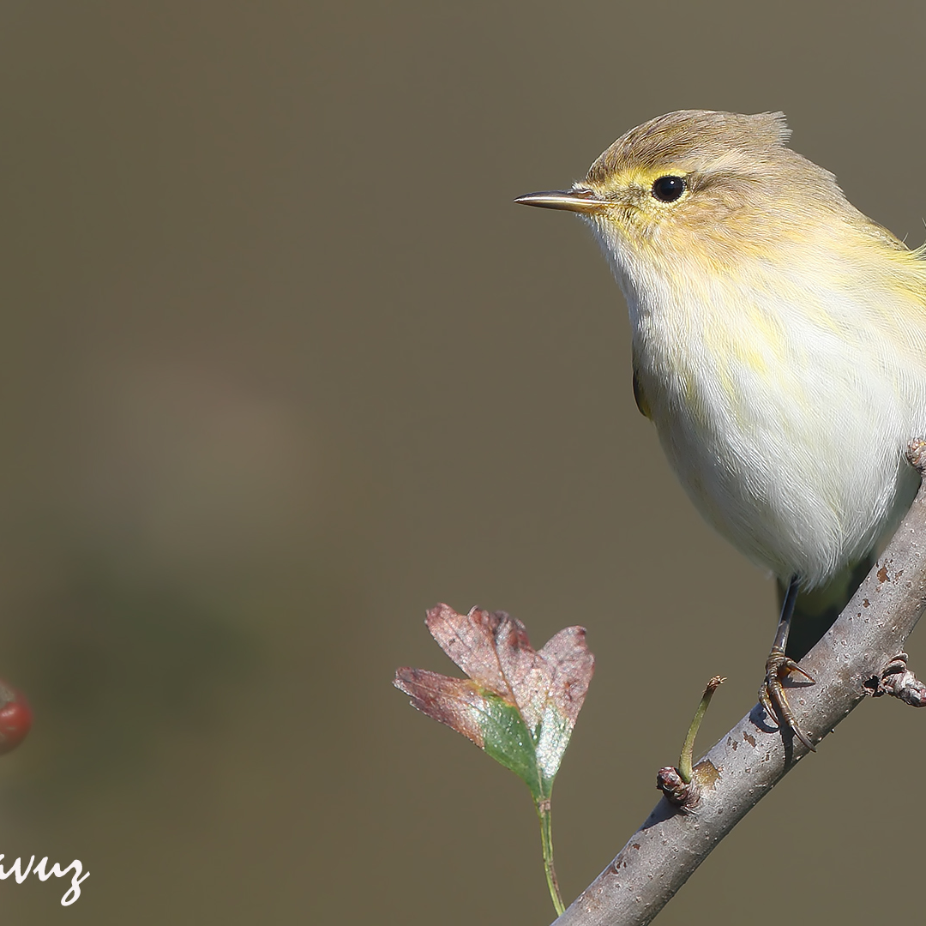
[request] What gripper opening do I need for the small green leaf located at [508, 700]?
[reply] Somewhere near 2.0 centimeters.
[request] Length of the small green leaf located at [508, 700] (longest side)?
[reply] About 4.2 centimeters, I think.
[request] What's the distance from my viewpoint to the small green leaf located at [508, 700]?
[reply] The camera is 18.1 centimeters from the small green leaf located at [508, 700].
